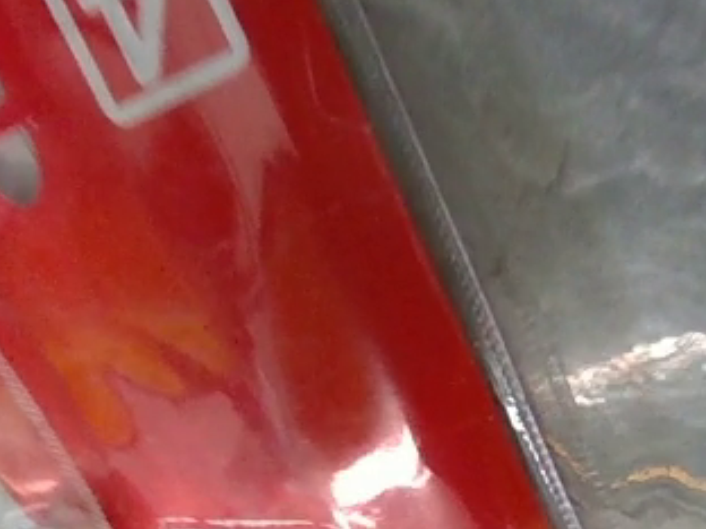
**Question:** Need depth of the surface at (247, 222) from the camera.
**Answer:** 9.1 cm.

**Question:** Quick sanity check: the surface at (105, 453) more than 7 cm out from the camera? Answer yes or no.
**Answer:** yes

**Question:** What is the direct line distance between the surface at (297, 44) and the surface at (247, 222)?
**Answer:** My estimate is 1.8 cm.

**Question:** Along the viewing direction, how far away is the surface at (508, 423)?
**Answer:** Close to 9.4 cm.

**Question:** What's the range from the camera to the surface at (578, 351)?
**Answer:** Maybe 8.8 cm.

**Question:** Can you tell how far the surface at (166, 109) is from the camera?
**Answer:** Around 8.9 cm.

